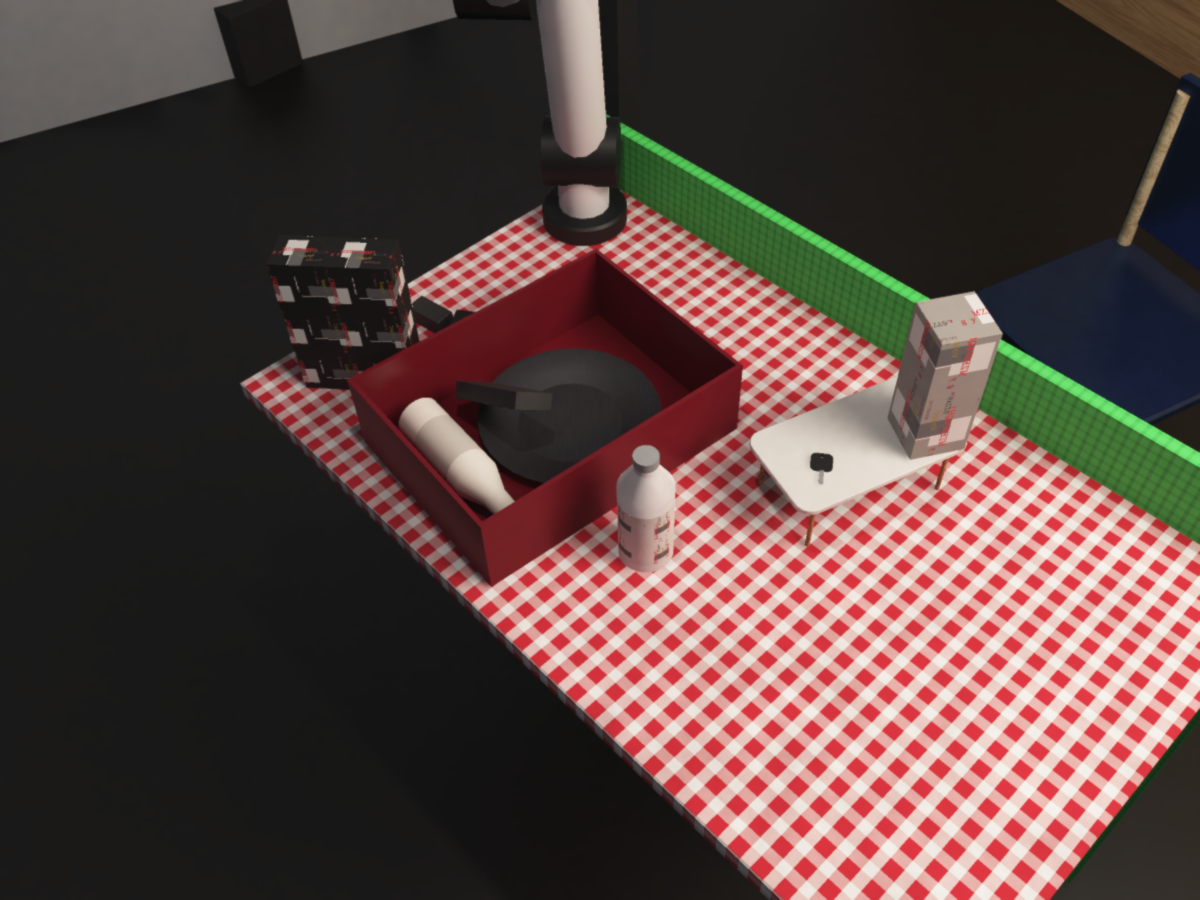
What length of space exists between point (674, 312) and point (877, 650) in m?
0.506

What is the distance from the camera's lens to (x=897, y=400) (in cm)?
136.1

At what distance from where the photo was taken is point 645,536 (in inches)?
51.77

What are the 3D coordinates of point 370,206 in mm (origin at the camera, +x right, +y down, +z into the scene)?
(-676, -718, 3340)

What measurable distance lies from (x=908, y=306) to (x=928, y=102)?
7.759 ft

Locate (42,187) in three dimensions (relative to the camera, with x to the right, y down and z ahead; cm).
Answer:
(-169.6, -79.9, 344.7)

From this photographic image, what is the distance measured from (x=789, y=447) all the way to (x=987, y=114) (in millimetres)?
2610

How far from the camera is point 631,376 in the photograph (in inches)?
61.35

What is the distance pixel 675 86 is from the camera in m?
3.709

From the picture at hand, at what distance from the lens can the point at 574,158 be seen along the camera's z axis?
167.1 cm

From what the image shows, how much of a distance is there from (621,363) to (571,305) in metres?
0.120

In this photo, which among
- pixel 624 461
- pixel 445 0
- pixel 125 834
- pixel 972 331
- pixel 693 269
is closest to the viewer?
pixel 972 331

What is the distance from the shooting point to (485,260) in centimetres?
175.9

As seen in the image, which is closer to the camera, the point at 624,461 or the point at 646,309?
the point at 624,461

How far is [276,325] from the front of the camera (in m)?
3.016

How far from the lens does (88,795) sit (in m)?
2.170

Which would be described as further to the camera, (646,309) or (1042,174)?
(1042,174)
